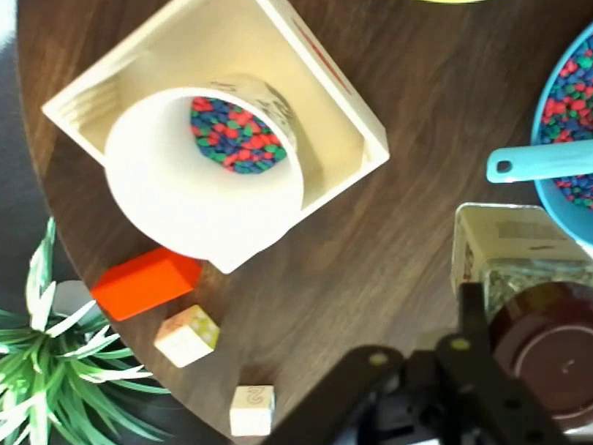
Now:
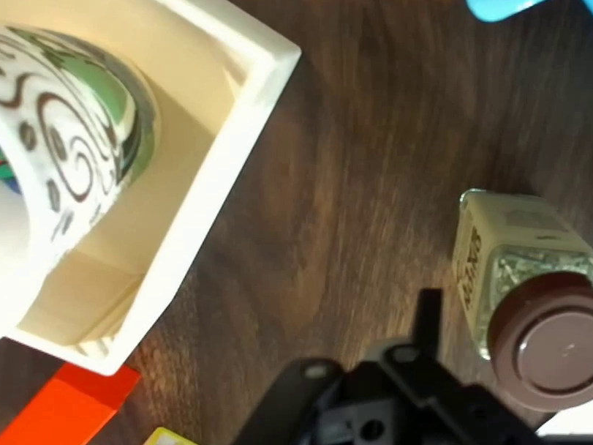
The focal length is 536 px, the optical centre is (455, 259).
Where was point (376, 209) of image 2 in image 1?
[387, 223]
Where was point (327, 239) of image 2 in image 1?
[352, 229]
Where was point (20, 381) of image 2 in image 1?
[123, 248]
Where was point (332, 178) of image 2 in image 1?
[370, 198]
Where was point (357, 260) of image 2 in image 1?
[364, 246]
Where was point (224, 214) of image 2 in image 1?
hidden
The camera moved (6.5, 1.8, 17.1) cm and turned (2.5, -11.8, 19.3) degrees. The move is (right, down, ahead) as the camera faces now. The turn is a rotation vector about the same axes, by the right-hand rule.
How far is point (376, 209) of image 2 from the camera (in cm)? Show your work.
Match in image 1: (387, 223)
Lens distortion: small
Corrected for the turn = (387, 223) rotated by (-2.5, 11.8, -19.3) degrees = (492, 252)
Parallax in x = 492 - 376 = 116 px
Pixels from centre = 492 - 455 = 37 px
Depth = (focal length * move right - pixels from centre * move ahead) / parallax = (536 * 6.5 - 37 * 17.1) / 116 = (3484 - 632.7) / 116 = 2851.3 / 116 = 24.6 cm
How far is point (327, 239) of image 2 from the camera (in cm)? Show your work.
Match in image 1: (352, 229)
Lens distortion: small
Corrected for the turn = (352, 229) rotated by (-2.5, 11.8, -19.3) degrees = (461, 269)
Parallax in x = 461 - 327 = 134 px
Pixels from centre = 461 - 455 = 6 px
Depth = (focal length * move right - pixels from centre * move ahead) / parallax = (536 * 6.5 - 6 * 17.1) / 134 = (3484 - 102.6) / 134 = 3381.4 / 134 = 25.2 cm
